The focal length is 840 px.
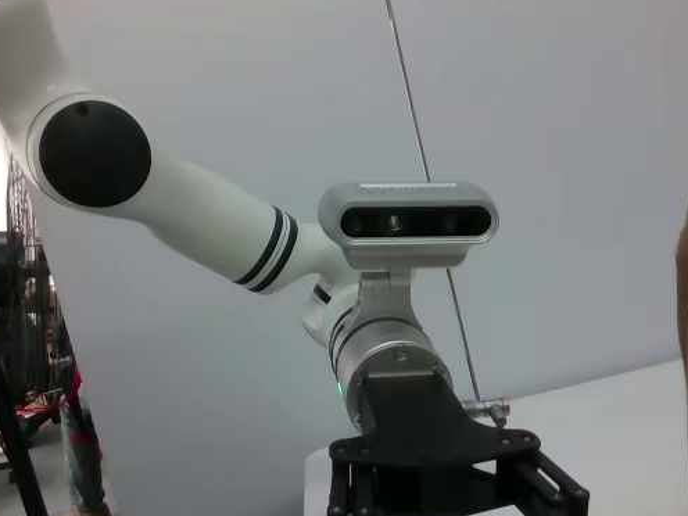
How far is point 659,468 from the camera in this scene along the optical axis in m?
0.591

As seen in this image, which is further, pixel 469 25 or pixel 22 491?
pixel 22 491

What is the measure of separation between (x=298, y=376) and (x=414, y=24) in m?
0.373

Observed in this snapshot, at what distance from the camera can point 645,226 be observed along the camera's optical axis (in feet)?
2.833

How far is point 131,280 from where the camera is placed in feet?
2.775

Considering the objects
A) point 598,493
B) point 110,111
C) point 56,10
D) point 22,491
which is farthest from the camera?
point 22,491

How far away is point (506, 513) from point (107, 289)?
46.5 centimetres

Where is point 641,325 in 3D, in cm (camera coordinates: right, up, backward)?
(30.9, -7.0, -86.8)

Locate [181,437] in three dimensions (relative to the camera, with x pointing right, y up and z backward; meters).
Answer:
(-0.165, -0.182, -0.854)

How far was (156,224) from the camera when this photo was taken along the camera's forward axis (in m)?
0.528

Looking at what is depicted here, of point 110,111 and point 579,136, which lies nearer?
point 110,111

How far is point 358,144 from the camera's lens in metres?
0.849

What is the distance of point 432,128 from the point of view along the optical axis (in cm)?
85.1

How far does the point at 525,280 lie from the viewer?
0.862m

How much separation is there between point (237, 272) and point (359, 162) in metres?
0.315

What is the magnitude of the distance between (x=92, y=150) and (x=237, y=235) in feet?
0.370

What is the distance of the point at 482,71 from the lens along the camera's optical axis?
0.850m

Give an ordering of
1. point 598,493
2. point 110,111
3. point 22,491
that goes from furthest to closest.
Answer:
point 22,491, point 598,493, point 110,111

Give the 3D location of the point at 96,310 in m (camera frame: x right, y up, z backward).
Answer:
(-0.246, -0.052, -0.847)

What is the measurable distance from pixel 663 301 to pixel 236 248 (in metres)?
0.515

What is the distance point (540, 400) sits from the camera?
2.710 ft

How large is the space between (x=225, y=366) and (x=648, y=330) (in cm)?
43.9

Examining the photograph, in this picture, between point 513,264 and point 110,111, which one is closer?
point 110,111
